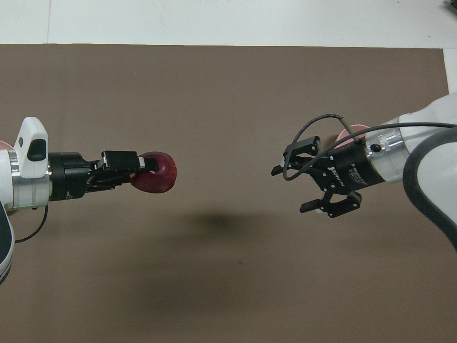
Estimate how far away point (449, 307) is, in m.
0.844
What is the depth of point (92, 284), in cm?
83.8
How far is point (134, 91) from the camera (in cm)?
91.1
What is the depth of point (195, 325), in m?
0.825
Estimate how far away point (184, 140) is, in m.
0.893
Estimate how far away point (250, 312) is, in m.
0.836
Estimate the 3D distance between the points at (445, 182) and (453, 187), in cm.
0.8
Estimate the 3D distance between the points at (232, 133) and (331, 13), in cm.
47.0
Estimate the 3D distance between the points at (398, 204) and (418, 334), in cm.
32.8
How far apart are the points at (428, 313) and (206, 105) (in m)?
0.791
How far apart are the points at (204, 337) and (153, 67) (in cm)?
73.4
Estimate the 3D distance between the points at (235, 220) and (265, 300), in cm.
21.5
